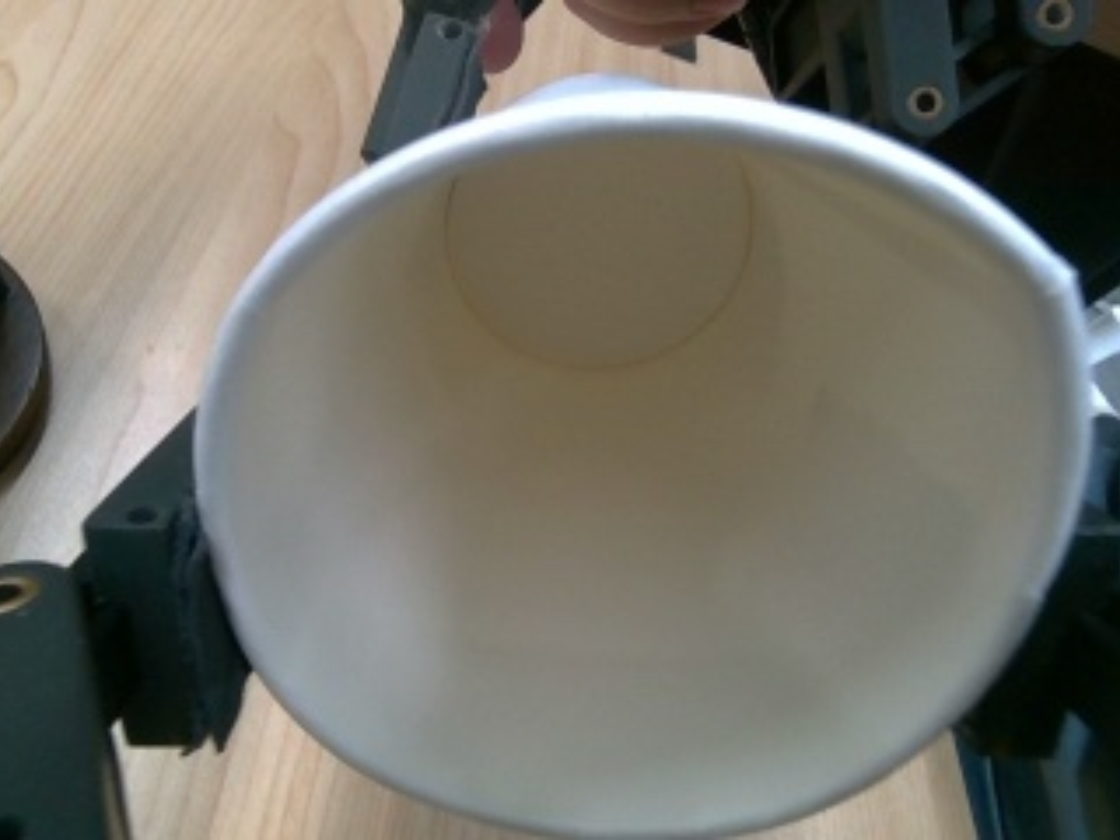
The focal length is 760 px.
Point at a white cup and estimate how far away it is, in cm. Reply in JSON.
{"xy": [642, 432], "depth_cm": 11.0}
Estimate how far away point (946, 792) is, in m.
0.213
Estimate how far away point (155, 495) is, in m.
0.069
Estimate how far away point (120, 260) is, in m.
0.238
